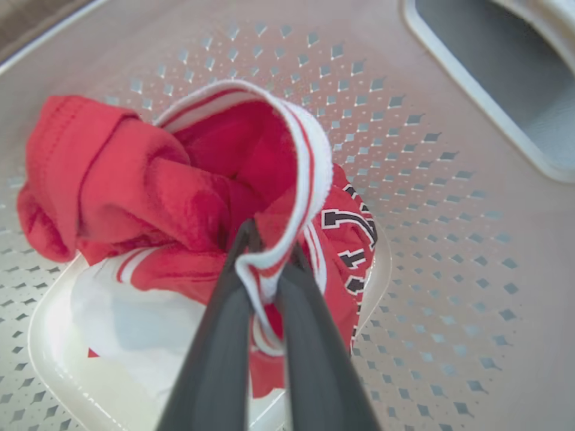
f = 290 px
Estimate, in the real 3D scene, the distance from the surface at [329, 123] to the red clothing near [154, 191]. 119 millimetres.
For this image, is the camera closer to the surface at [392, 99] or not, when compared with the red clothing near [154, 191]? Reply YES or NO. NO.
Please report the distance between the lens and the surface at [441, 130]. 135 millimetres.
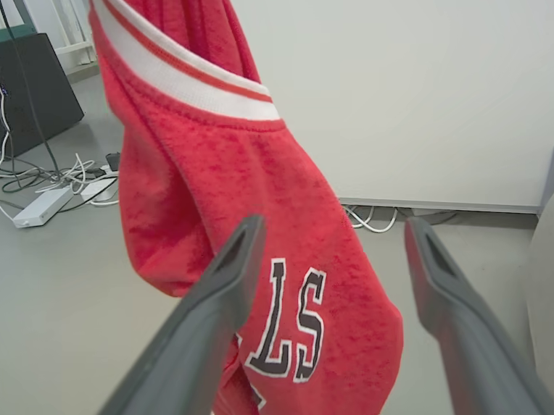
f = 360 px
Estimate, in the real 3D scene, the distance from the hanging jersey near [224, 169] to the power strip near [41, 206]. 1337 millimetres.
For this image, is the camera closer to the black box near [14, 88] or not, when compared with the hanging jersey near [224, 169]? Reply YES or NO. NO.
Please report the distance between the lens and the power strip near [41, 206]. 1256 millimetres.
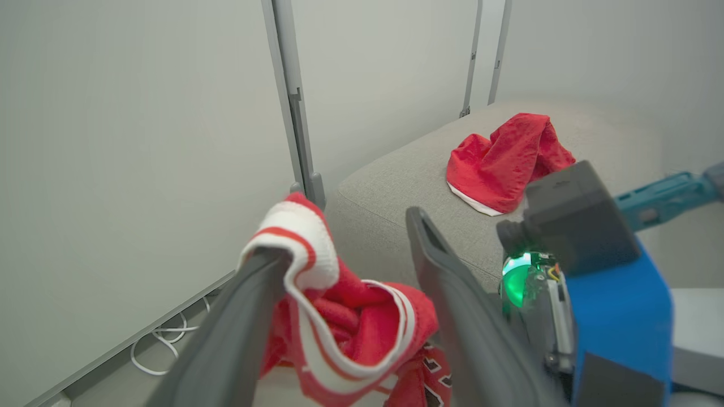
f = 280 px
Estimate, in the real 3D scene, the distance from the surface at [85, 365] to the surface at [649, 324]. 880 millimetres.
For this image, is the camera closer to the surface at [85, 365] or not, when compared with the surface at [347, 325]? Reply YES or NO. NO.
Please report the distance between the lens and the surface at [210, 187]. 637 millimetres.
